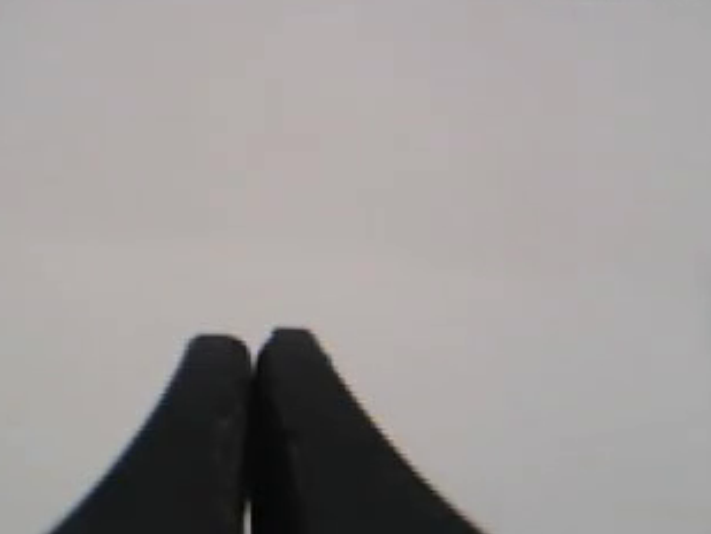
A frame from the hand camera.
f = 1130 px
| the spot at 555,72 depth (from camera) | 22 inches |
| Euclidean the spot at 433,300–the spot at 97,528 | 14 inches |
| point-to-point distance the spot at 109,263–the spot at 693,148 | 11 inches |
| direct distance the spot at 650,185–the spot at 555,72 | 4 inches |
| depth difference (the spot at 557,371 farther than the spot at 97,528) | 13 inches |
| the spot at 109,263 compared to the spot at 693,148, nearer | The spot at 109,263 |
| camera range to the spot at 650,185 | 19 inches |
